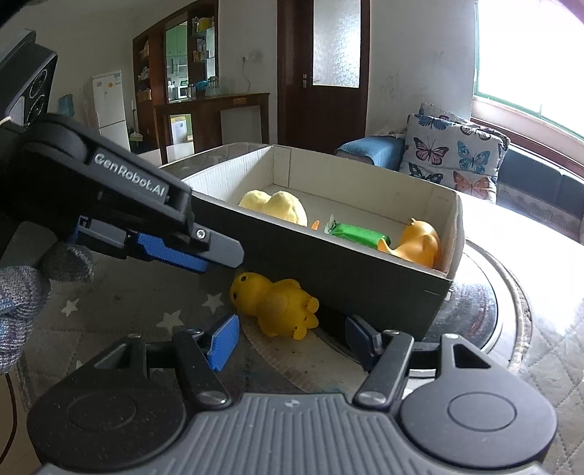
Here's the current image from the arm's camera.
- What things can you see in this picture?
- A robot gripper, a box, yellow-orange objects, a table, a couch, a patterned cushion, windows
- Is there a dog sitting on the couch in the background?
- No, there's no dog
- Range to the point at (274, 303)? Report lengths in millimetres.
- around 191 millimetres
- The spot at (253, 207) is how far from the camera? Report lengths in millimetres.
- around 267 millimetres
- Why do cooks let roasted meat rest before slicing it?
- So it keeps more of its juices
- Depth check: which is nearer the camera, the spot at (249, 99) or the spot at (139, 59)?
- the spot at (249, 99)
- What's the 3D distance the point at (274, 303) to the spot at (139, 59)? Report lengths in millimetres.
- around 5114 millimetres
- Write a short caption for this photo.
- Robot gripper near a box of colourful objects
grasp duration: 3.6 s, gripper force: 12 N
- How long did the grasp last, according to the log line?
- The grasp lasted 3.6 s.
